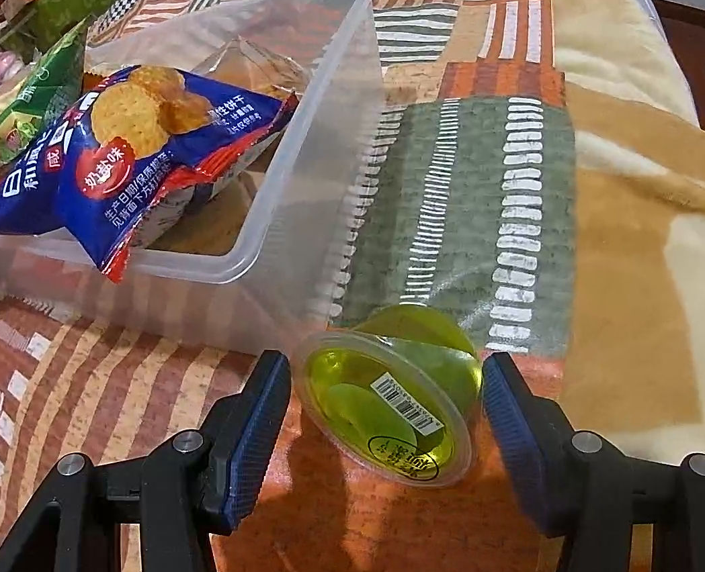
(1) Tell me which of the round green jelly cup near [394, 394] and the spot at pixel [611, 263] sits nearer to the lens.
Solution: the round green jelly cup near [394, 394]
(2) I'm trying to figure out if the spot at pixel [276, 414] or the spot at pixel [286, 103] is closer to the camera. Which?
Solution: the spot at pixel [276, 414]
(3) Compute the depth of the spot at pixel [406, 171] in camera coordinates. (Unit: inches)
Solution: 7.0 in
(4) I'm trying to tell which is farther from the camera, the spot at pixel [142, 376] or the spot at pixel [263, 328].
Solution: the spot at pixel [142, 376]
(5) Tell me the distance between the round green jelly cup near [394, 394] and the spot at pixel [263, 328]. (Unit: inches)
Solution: 1.6 in
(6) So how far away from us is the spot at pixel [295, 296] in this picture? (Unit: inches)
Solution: 4.8 in
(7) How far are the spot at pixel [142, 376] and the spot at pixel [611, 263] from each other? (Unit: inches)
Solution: 7.5 in
